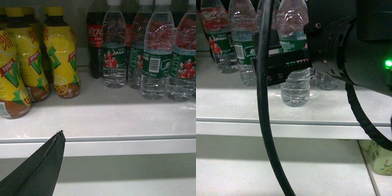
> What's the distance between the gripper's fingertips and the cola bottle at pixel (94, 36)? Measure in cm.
41.2 cm
